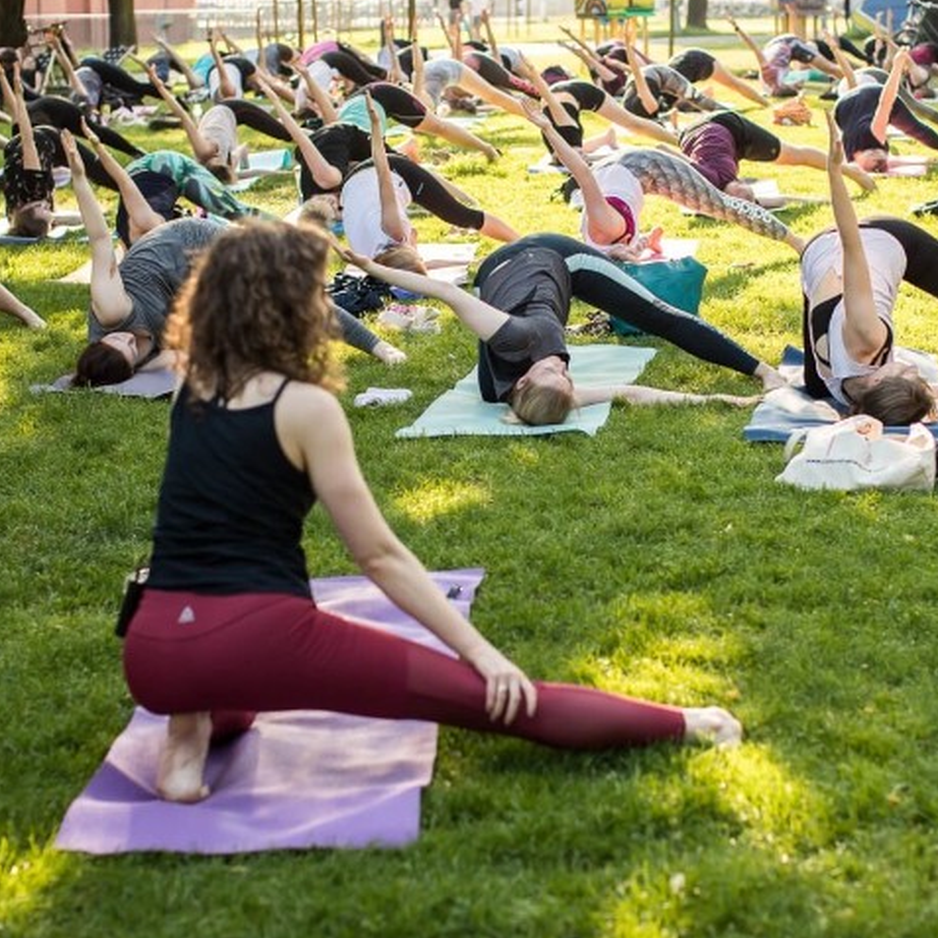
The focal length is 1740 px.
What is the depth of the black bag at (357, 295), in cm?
1096.1
